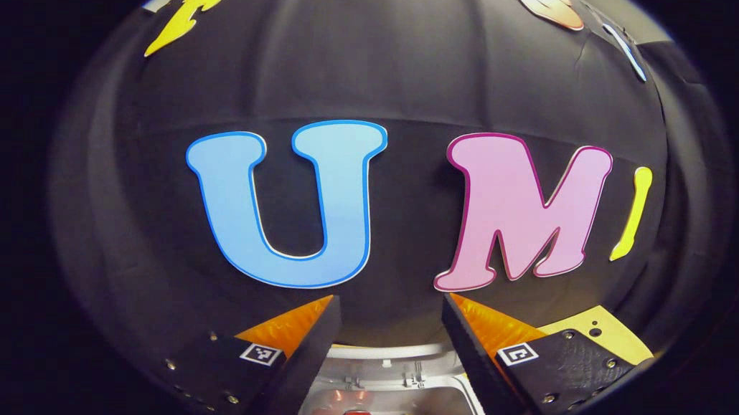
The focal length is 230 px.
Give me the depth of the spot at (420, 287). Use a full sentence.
Looking through the camera, the spot at (420, 287) is about 38.5 centimetres away.
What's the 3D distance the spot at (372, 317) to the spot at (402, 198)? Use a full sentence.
The estimated distance from the spot at (402, 198) to the spot at (372, 317) is 28.6 centimetres.
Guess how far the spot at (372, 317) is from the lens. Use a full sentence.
Looking through the camera, the spot at (372, 317) is about 41.8 centimetres away.
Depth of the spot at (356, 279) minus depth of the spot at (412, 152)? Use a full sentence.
How much farther the spot at (356, 279) is than the spot at (412, 152) from the camera: 6.9 centimetres.
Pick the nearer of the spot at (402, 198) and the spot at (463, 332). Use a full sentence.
Of the spot at (463, 332) and the spot at (402, 198), the one nearer the lens is the spot at (463, 332).
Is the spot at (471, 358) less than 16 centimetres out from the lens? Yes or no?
Yes.
